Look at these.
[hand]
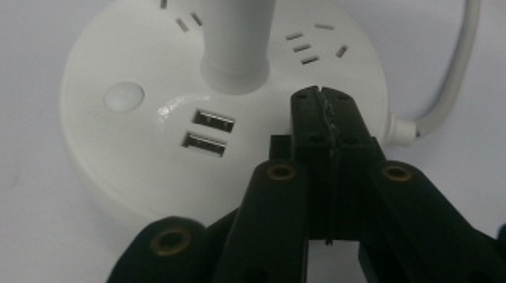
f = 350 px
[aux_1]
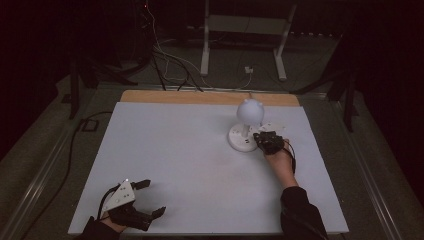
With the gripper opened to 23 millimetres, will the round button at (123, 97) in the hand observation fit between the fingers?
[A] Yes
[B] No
A
